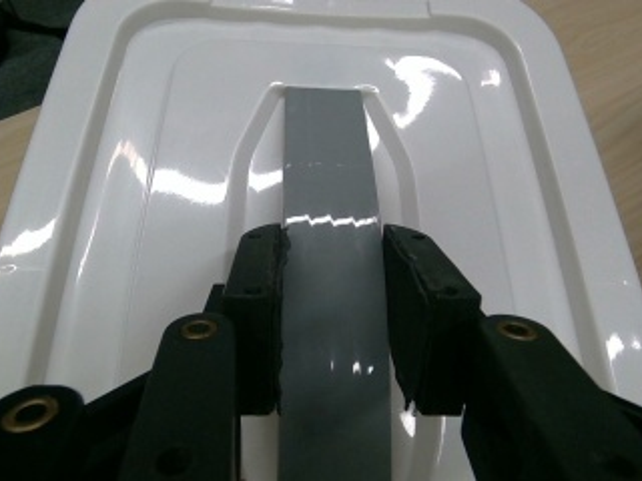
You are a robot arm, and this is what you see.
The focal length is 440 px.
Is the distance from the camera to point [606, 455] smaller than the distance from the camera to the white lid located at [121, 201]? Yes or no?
yes
